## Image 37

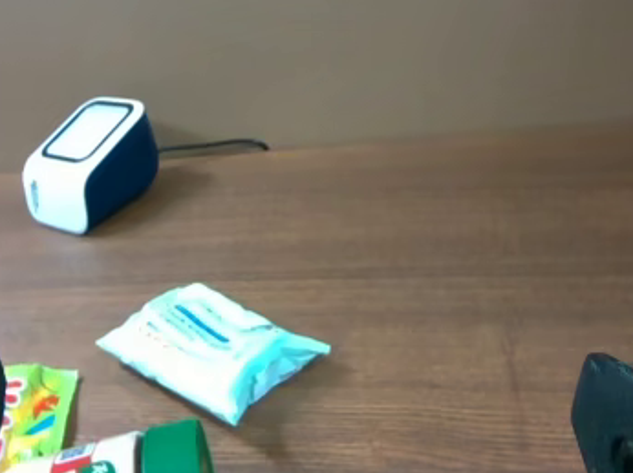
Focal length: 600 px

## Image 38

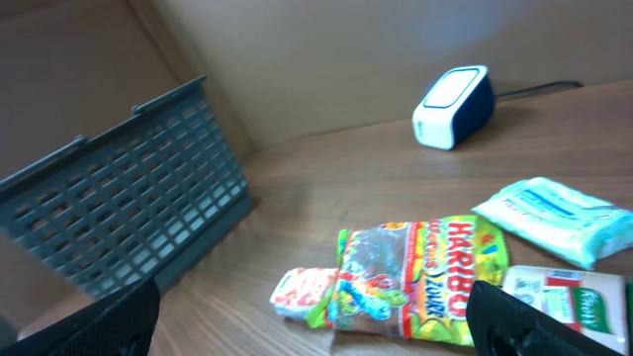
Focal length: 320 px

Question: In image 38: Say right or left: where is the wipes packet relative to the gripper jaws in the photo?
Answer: right

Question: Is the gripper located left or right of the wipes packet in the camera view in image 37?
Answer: right

